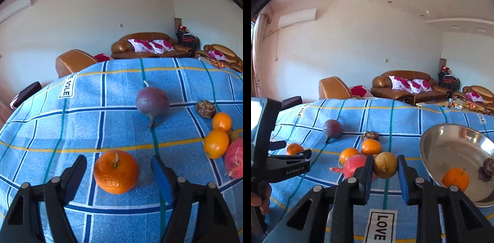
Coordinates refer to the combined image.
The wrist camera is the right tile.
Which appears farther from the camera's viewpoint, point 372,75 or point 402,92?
point 372,75

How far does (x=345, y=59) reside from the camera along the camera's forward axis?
2.152m

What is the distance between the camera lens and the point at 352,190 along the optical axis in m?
0.071

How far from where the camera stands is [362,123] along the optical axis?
31.5 cm

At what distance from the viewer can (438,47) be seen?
10.116 ft

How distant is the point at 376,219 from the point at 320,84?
61.49 inches

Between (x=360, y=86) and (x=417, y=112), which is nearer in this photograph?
(x=417, y=112)

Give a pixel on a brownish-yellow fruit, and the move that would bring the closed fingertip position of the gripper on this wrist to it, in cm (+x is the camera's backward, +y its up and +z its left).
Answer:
(386,164), offset (2.3, 0.3, 0.2)

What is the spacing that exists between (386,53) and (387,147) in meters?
2.857

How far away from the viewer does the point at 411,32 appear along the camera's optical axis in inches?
97.70

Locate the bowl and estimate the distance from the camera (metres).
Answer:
[454,138], 0.241 metres

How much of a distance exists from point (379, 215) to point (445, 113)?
1.023 feet

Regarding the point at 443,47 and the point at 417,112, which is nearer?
the point at 417,112

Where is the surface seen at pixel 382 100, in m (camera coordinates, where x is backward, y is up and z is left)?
(-0.350, 0.067, -0.032)

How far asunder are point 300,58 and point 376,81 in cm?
177.5

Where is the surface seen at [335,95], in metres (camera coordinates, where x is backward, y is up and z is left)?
(-1.162, 0.273, 0.402)

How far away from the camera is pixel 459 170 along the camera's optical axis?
0.127 metres

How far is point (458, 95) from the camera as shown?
2522 mm

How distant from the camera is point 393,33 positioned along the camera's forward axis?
231.3 cm
